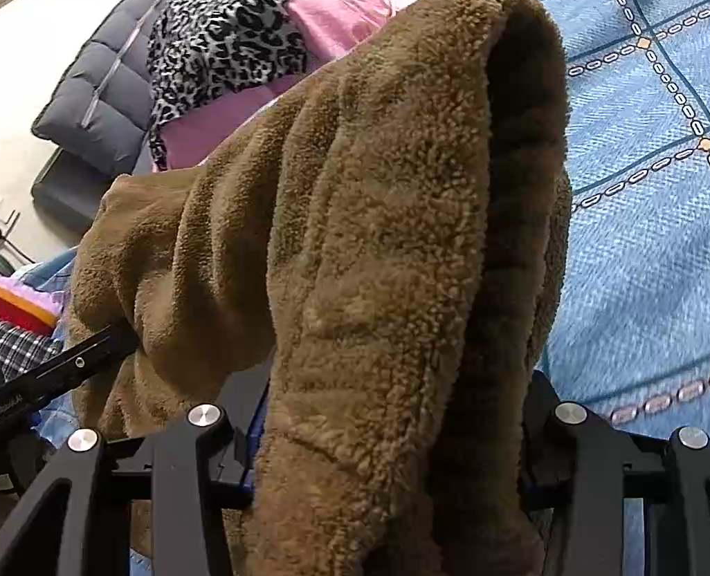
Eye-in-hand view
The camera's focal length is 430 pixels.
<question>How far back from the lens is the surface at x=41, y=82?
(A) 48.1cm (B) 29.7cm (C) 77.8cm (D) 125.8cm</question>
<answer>D</answer>
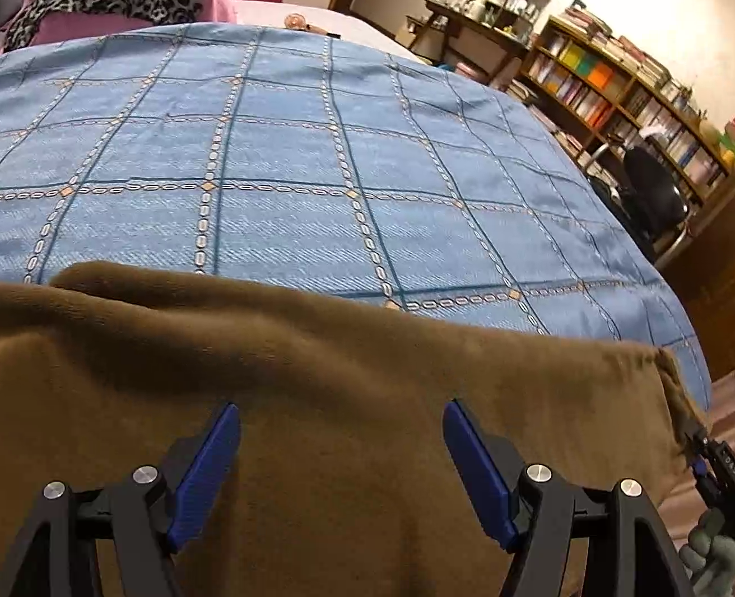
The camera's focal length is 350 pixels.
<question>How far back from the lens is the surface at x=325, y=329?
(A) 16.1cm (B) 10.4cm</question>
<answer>A</answer>
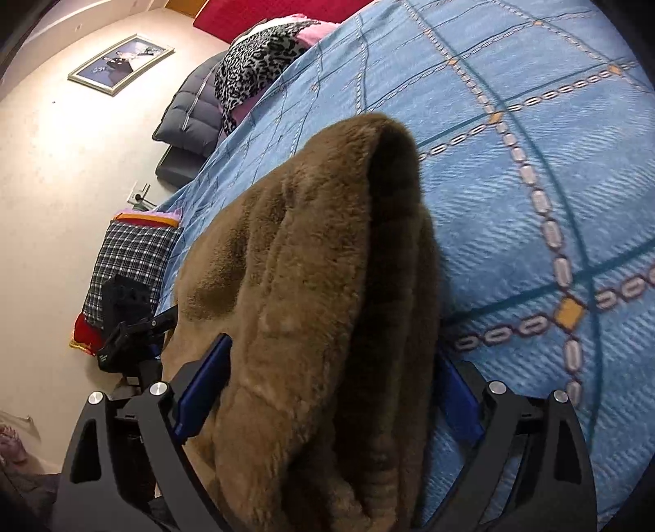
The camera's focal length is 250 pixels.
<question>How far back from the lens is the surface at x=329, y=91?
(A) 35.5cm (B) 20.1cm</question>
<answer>A</answer>
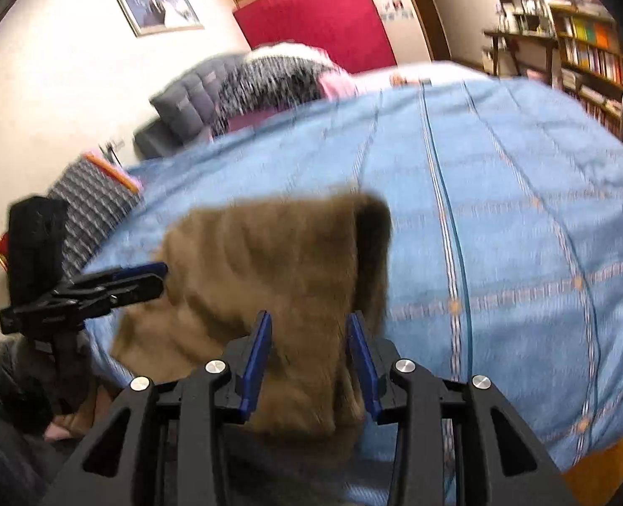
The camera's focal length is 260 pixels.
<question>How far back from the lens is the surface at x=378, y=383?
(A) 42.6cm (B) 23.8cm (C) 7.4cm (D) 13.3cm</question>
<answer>C</answer>
